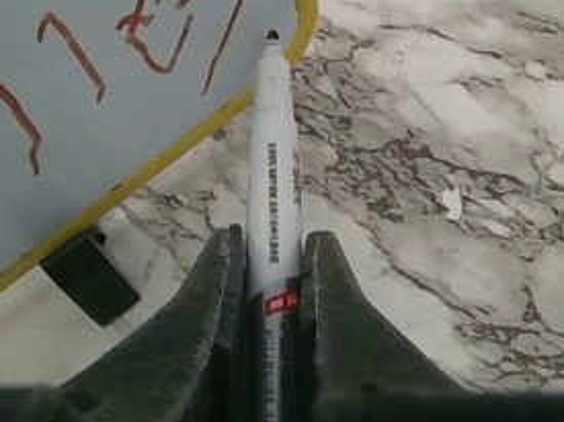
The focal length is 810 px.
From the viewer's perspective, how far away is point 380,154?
0.223 m

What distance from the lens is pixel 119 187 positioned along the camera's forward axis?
205 millimetres

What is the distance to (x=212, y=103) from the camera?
0.203m

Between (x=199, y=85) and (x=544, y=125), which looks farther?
(x=544, y=125)

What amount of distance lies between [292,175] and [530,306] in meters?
0.089

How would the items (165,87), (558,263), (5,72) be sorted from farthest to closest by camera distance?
1. (558,263)
2. (165,87)
3. (5,72)

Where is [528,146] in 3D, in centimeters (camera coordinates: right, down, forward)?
(6.9, -1.8, 22.0)

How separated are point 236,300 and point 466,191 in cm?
12.1

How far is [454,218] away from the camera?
217mm

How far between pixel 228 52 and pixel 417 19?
0.070m

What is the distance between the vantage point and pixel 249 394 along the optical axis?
11.0 centimetres

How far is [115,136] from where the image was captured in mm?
189

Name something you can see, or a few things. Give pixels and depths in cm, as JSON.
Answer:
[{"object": "white marker", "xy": [267, 164], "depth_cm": 15.5}]

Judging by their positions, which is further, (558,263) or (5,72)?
(558,263)

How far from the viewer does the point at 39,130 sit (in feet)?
0.566

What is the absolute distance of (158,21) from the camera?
0.169 metres

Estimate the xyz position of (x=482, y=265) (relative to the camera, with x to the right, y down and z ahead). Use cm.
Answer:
(5.3, 1.4, 21.3)

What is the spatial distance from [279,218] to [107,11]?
55 mm
